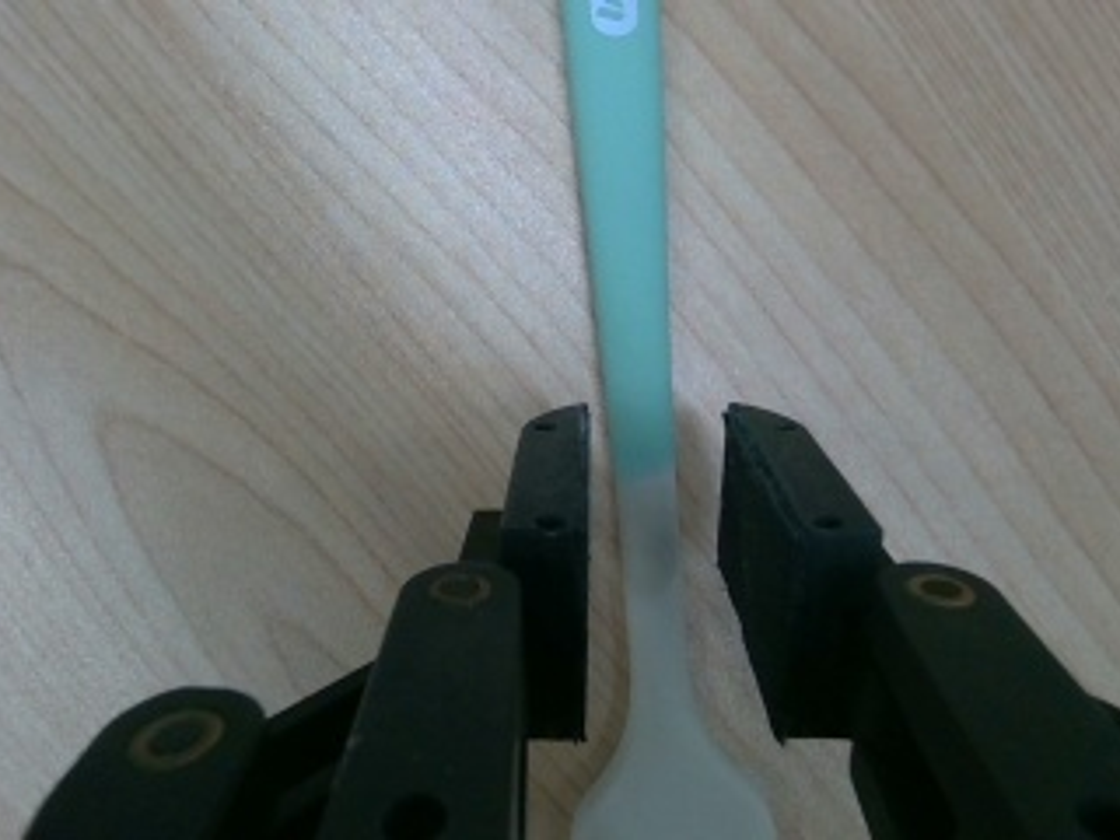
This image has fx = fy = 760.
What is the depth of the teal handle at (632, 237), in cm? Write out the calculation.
Real size ≈ 1.2 cm
Endpoints: (587, 239), (667, 236)
Size in pixels = √((667 - 587)² + (239 - 236)²) = 80 px
Depth = focal length · real size / size in pixels = 760 · 1.2 / 80 = 11.4 cm
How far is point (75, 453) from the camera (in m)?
0.113
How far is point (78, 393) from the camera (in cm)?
11.3
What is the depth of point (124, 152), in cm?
11.3
